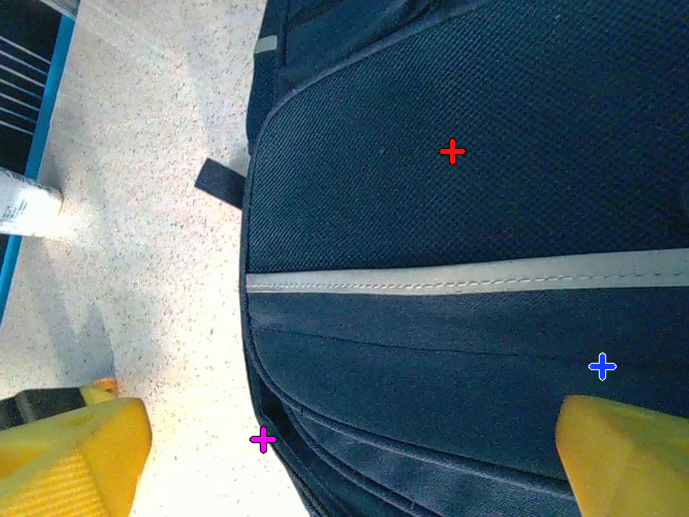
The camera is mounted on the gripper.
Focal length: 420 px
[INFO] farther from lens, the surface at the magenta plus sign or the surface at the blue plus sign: the surface at the magenta plus sign
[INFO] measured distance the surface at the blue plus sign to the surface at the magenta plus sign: 23.9 cm
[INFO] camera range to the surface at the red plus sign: 14.5 cm
